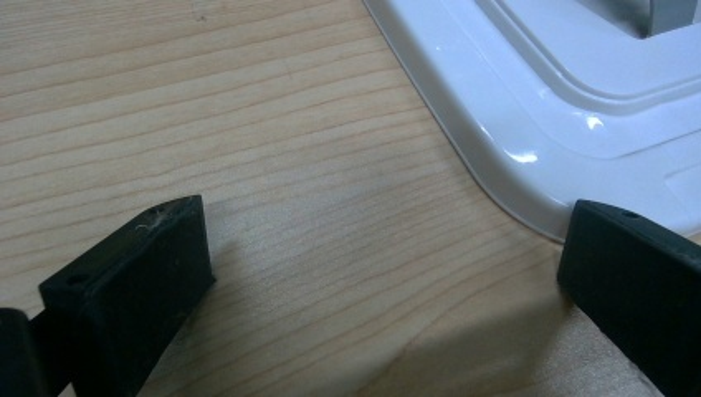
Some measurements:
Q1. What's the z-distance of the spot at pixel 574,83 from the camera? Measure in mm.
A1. 114 millimetres

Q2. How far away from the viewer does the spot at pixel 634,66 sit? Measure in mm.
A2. 116 millimetres

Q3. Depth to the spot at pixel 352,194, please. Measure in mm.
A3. 106 millimetres

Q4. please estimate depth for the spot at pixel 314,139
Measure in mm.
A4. 114 millimetres

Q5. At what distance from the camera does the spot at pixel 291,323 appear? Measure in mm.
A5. 91 millimetres

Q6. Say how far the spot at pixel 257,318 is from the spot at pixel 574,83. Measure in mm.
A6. 119 millimetres

